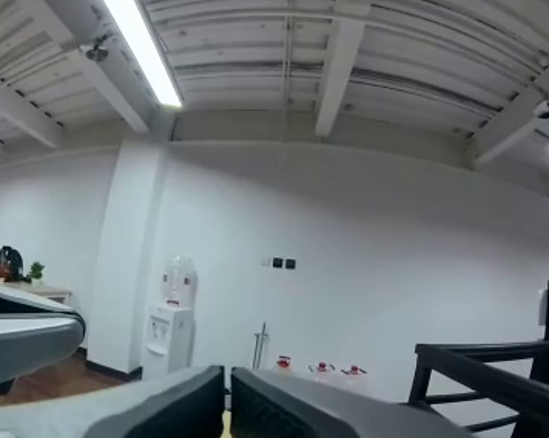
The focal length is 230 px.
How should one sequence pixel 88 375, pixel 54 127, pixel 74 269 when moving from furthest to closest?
pixel 54 127 → pixel 74 269 → pixel 88 375

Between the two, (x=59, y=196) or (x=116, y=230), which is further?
(x=59, y=196)

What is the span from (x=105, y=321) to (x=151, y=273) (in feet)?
2.157

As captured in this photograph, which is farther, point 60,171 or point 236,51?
point 60,171

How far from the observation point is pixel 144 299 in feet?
5.994

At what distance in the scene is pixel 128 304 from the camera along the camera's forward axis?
5.574 ft

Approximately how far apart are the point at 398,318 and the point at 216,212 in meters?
1.955

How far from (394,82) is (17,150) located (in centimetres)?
499.3

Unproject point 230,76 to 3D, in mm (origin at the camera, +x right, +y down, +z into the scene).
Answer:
(-338, -1276, 1919)

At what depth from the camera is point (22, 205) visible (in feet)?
6.764

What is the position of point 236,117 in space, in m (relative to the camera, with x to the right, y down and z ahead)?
(-0.361, -1.058, 2.345)

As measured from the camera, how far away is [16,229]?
1.974 metres

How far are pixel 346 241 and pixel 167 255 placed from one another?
1678mm

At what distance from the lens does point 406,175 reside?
7.499ft

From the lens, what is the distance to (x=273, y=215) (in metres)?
2.172

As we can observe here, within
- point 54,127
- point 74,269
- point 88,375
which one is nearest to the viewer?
point 88,375

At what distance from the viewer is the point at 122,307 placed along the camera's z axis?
1.686 metres

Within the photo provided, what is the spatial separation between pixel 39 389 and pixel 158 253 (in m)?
1.633

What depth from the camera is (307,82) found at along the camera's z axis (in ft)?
6.544

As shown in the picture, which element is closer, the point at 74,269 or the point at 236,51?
the point at 236,51

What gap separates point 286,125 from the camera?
2325mm

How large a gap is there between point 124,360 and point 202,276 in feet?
3.620

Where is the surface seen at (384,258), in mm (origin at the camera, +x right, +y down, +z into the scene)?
(1020, 335, 2088)
